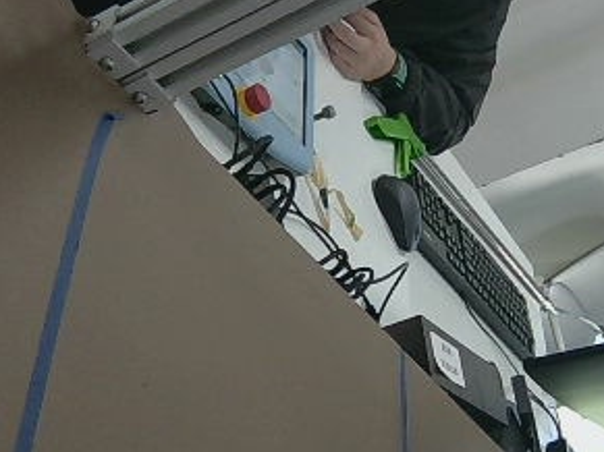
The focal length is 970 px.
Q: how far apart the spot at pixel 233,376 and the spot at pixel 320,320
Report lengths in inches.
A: approximately 6 in
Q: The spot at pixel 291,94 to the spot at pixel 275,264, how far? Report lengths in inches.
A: approximately 15 in
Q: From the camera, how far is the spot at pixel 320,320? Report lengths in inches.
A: approximately 31 in
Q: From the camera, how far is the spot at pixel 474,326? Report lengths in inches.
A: approximately 57 in
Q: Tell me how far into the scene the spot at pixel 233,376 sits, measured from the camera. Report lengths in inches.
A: approximately 25 in
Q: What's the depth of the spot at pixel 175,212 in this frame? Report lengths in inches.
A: approximately 25 in
